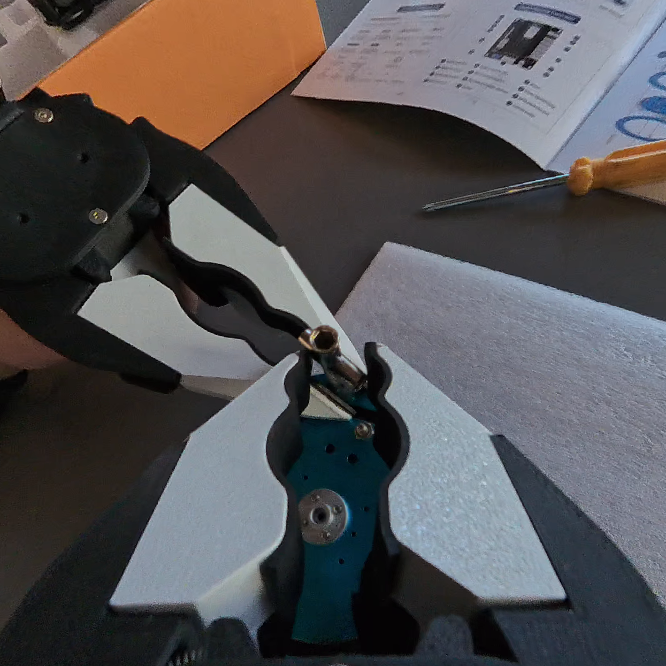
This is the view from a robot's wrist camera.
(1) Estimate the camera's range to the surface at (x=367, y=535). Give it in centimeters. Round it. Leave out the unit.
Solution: 14
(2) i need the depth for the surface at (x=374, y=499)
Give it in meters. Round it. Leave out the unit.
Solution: 0.15
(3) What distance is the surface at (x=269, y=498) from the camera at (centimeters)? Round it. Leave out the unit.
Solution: 8
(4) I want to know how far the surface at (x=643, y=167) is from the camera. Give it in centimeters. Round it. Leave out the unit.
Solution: 21
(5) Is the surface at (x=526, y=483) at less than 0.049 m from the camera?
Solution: no
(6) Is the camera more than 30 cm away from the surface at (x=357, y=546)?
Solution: no
